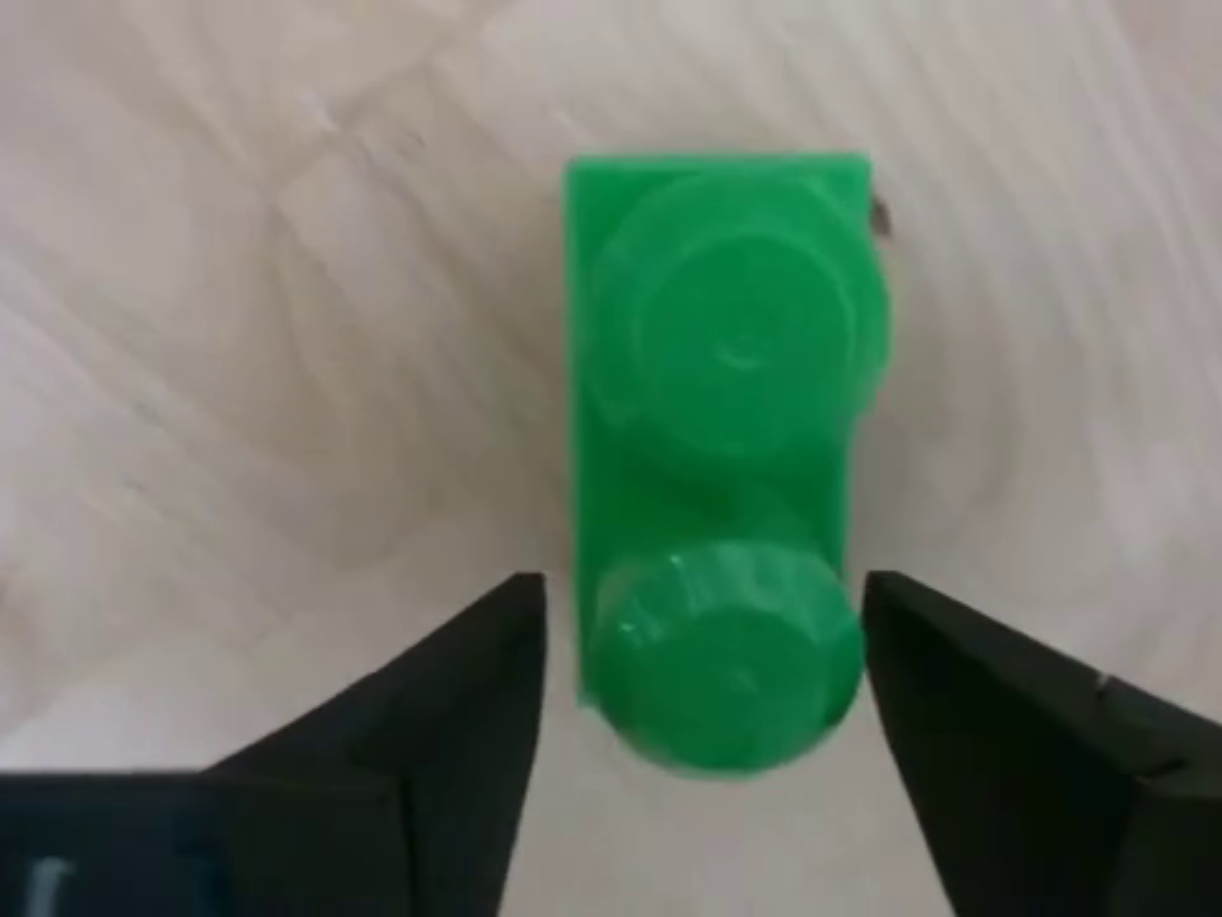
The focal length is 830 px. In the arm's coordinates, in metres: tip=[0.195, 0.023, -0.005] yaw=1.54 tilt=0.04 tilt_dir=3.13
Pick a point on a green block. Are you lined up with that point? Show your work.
Green block: pixel (731, 327)
Spot straight below the gripper: (704, 603)
Gap right in the image ~ 0.000 m
Gap up in the image ~ 0.039 m
Image right, in the arm's axes = (cos(yaw), sin(yaw)) = (cos(1.54), sin(1.54)) = (0.031, 1.000)
Image up, in the arm's axes = (-sin(yaw), cos(yaw)) = (-1.000, 0.031)
Move = gap right * image right + gap up * image up = 0.000 * (0.031, 1.000) + 0.039 * (-1.000, 0.031) = (-0.039, 0.001) m
New position = tip + move = (0.195, 0.023) + (-0.039, 0.001) = (0.156, 0.024) m
Length of the move = sqrt((-0.039)**2 + 0.001**2) = 0.039 m
Lined up (within 0.02 m)? 0.039 >= 0.02, so no
